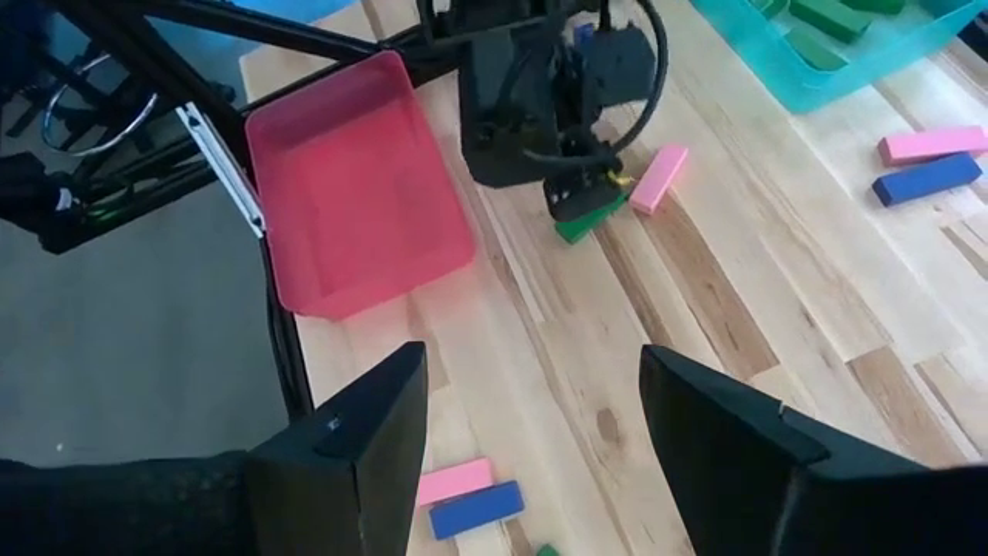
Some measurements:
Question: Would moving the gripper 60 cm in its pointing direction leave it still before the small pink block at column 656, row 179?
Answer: no

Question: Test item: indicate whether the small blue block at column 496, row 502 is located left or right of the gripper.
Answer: left

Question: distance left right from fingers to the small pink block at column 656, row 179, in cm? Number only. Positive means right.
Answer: 14.0

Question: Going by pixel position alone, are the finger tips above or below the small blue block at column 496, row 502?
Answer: above

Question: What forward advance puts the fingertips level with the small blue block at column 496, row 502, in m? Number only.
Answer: 0.224

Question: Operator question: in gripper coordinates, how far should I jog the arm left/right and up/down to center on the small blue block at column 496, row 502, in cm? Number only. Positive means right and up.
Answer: [-1.6, -26.2]

